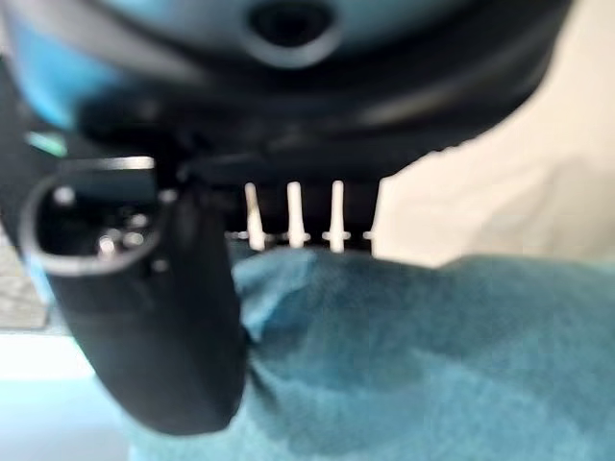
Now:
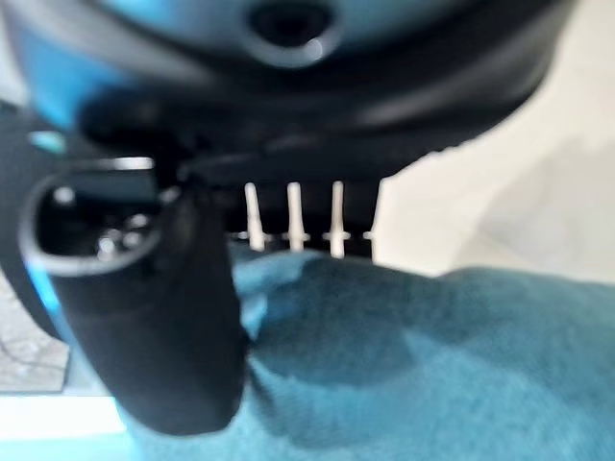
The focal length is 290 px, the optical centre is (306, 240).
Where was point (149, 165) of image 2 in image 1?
on the gripper
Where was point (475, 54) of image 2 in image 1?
on the gripper
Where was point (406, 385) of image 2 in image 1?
hidden
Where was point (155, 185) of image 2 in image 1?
on the gripper
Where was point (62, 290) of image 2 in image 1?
on the gripper
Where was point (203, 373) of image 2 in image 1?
on the gripper
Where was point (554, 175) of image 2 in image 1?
hidden
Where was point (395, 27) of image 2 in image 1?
on the gripper
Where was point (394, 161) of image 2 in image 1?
on the gripper
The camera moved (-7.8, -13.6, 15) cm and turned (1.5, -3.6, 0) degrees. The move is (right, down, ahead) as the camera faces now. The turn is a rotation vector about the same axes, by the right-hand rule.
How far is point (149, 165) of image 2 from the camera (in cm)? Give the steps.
Match in image 1: it moves with the camera, so can't triangulate
Depth by eye ≈ 6.5 cm
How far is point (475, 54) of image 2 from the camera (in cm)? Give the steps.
Match in image 1: it moves with the camera, so can't triangulate
Depth by eye ≈ 5.0 cm
